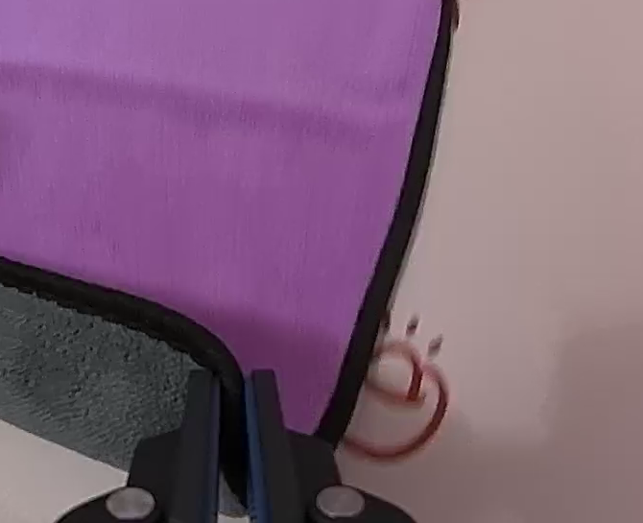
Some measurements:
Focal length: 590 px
Prompt: Between the surface at x=441, y=504 and the surface at x=522, y=282, which is nearer the lens?
Response: the surface at x=441, y=504

Prompt: Please compare the surface at x=9, y=183 and the surface at x=24, y=310 and say which is nearer to the camera.
Response: the surface at x=24, y=310

Prompt: The surface at x=245, y=64 — depth?
Response: 23.4 cm

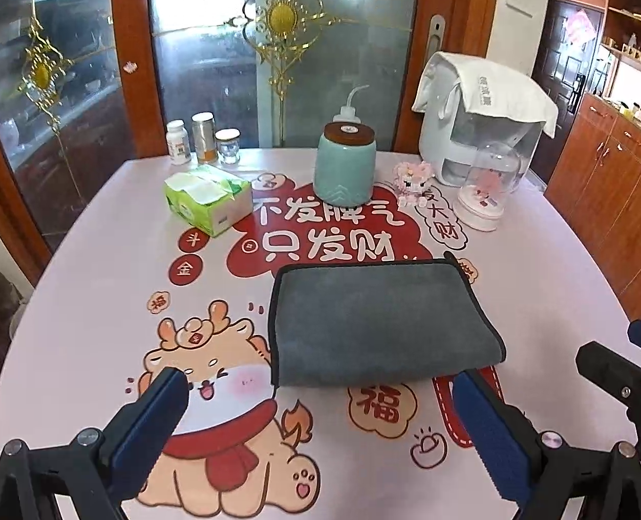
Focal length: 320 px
Prompt: Between the surface at x=560, y=261 and the surface at x=253, y=377, which is nearer the lens?
Response: the surface at x=253, y=377

Prompt: Please compare the surface at x=250, y=332 and the surface at x=548, y=264 and say which is nearer to the camera.
Response: the surface at x=250, y=332

Prompt: The surface at x=93, y=346 — depth?
Response: 34.0 cm

